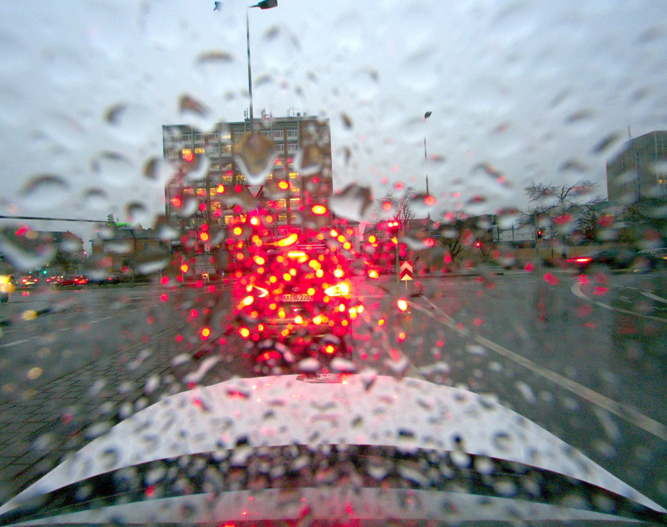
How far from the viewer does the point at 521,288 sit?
43.9 ft

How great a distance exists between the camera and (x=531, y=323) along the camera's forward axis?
7079 mm

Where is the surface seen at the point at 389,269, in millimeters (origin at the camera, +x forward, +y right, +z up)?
(12796, 2264, -251)

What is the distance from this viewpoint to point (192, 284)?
27.8m

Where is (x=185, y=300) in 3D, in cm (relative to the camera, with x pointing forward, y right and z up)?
(2731, -1355, -332)

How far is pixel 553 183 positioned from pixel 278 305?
5256 centimetres

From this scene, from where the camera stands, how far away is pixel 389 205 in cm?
1570

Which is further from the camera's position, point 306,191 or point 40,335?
point 306,191

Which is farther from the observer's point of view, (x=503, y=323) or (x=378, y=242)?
(x=378, y=242)

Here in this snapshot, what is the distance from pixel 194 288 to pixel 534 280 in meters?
25.8

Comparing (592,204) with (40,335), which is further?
(592,204)

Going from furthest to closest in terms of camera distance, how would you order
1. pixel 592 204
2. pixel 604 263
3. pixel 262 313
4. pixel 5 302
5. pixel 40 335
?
pixel 592 204 → pixel 604 263 → pixel 5 302 → pixel 40 335 → pixel 262 313

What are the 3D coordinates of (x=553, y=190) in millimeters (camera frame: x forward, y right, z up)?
(46786, 32020, 10582)

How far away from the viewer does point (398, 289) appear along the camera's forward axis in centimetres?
1266

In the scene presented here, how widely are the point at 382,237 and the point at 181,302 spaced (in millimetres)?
21986

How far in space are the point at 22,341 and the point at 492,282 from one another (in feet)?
56.9

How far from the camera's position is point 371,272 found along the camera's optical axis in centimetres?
1288

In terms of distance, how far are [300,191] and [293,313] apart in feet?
29.2

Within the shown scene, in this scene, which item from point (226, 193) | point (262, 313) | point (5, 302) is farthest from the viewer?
point (5, 302)

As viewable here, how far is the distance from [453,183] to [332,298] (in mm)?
9183

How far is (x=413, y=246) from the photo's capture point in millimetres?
12587

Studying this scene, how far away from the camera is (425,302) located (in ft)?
40.7

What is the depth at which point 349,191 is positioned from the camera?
15714 millimetres
